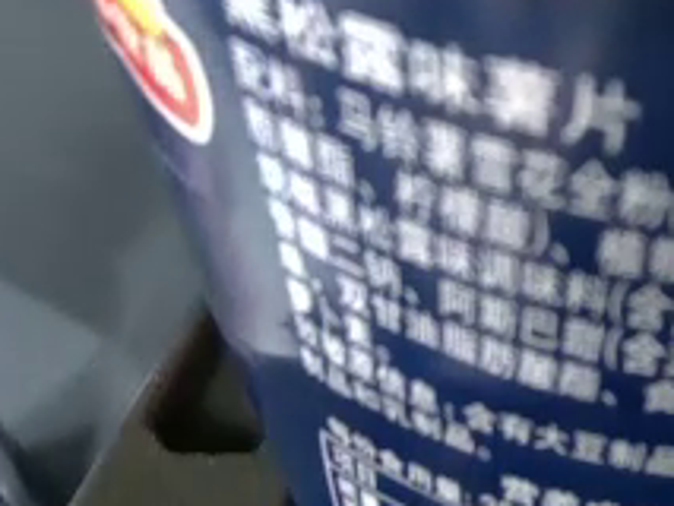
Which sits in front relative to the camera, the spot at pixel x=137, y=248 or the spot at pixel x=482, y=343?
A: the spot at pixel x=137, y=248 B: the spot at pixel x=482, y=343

B

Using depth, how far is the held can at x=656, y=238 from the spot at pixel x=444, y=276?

1 cm

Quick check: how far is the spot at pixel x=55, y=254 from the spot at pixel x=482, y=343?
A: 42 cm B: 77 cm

A

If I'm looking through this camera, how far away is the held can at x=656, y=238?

5 cm

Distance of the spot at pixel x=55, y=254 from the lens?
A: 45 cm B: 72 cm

A

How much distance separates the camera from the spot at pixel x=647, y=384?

5 cm

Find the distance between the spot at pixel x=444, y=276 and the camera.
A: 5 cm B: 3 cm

A

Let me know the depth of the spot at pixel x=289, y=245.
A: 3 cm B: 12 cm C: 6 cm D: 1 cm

C

